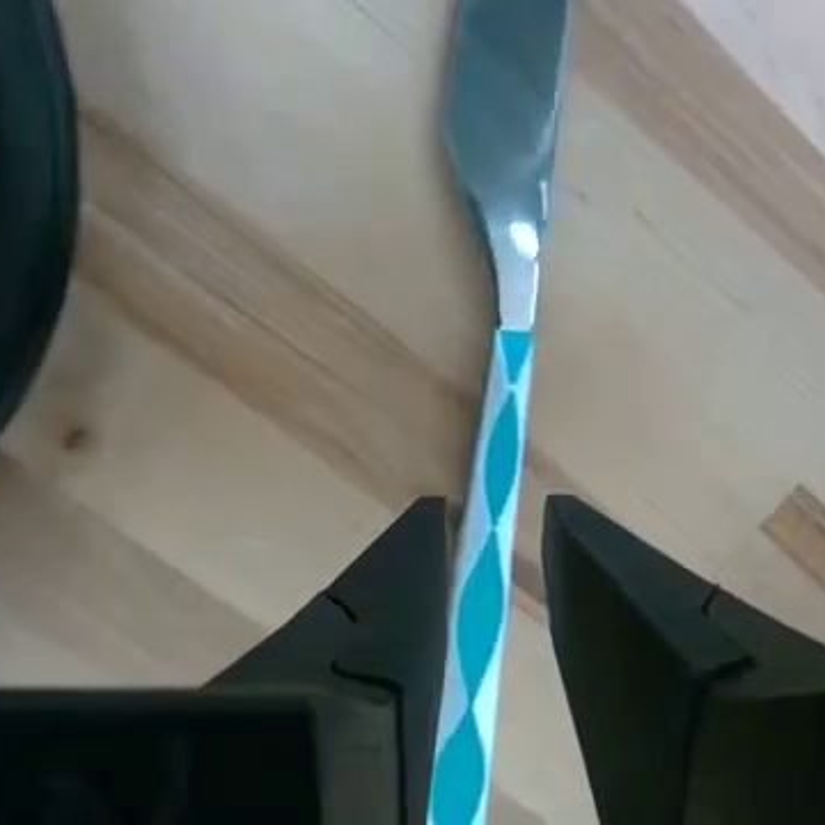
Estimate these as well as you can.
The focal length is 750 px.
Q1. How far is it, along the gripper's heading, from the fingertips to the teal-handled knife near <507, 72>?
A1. around 37 millimetres

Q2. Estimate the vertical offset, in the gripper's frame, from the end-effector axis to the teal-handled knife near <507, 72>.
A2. up 65 millimetres

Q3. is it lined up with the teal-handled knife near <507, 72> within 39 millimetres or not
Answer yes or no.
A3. no

